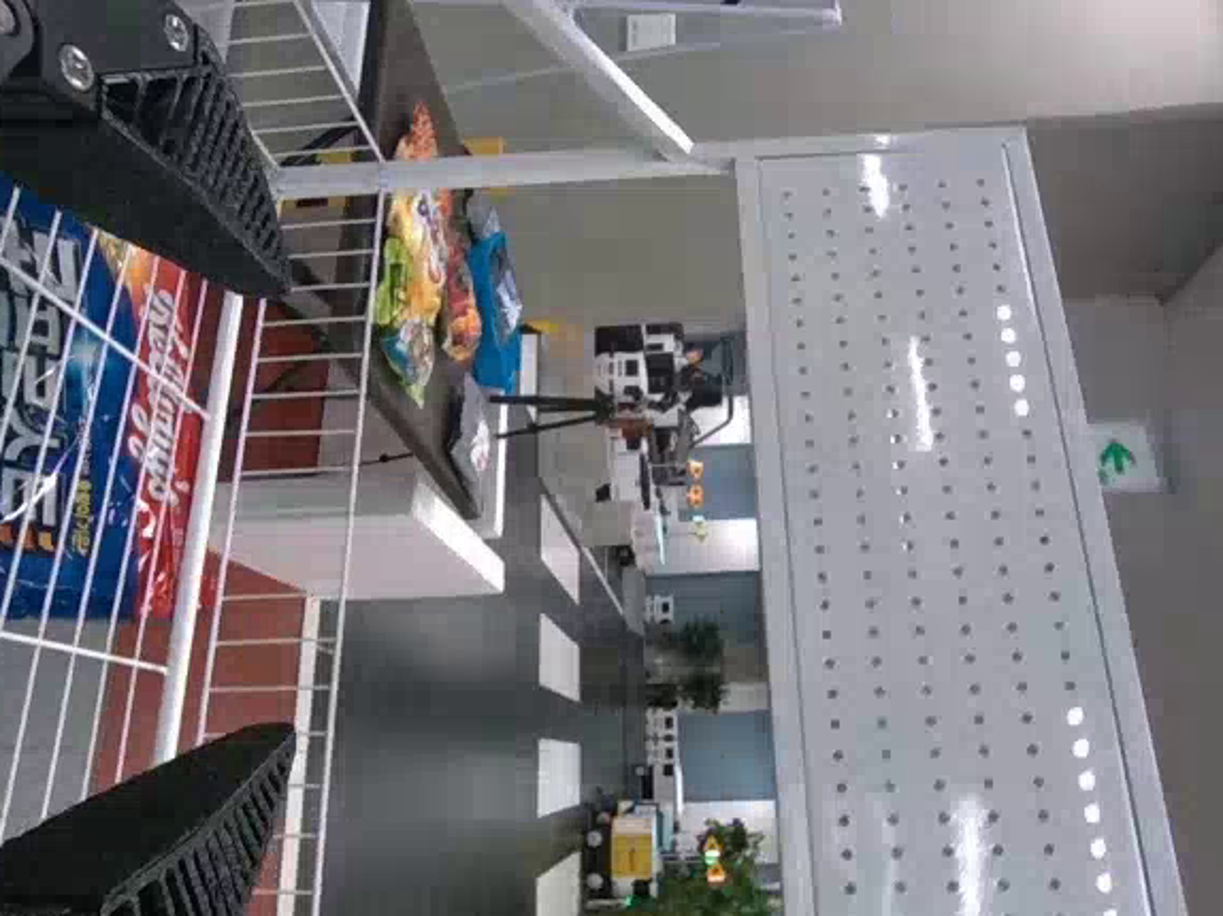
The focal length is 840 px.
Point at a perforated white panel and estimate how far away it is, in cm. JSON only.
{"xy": [936, 554], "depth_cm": 46.2}
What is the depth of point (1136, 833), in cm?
40.8
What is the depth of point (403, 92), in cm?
145.3
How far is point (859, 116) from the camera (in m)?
1.92
